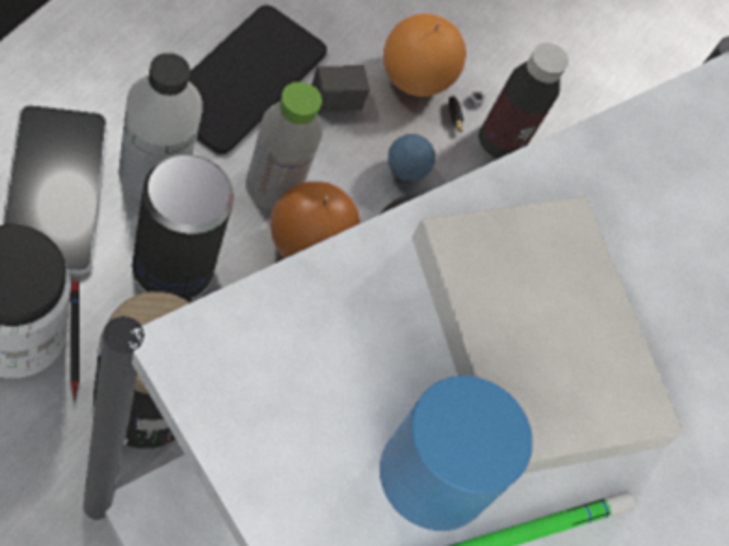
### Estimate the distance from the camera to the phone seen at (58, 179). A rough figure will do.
Approximately 989 millimetres

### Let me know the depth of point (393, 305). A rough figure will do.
Approximately 676 millimetres

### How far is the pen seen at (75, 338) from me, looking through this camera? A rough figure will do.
Approximately 929 millimetres

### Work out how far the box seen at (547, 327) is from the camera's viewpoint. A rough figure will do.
Approximately 666 millimetres

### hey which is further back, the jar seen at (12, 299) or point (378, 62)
Point (378, 62)

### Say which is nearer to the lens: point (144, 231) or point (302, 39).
Point (144, 231)

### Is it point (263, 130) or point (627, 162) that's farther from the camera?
Point (263, 130)

